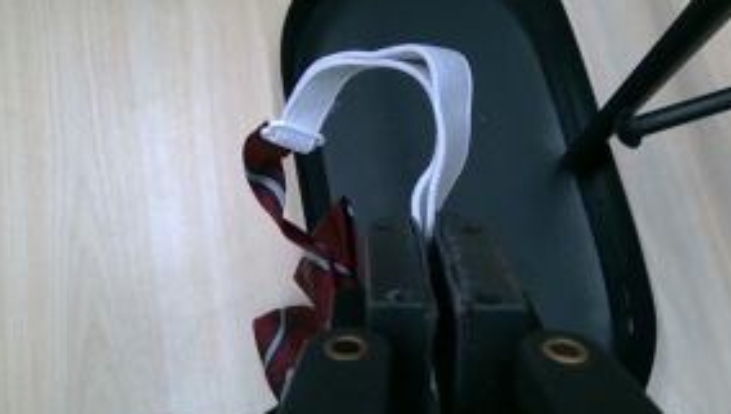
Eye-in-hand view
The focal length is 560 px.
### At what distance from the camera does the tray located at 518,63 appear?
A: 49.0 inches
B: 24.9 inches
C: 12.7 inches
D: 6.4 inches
C

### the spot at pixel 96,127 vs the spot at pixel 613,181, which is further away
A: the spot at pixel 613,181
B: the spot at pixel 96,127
B

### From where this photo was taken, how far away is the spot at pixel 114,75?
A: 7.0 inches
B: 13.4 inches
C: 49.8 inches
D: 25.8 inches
B

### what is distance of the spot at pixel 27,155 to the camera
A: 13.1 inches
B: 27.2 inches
A

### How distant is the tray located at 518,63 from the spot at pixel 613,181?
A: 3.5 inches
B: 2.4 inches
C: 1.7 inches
A

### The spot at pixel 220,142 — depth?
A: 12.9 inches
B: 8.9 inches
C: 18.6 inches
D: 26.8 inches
A

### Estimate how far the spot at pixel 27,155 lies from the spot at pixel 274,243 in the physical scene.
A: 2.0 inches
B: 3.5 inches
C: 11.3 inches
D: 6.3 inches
D

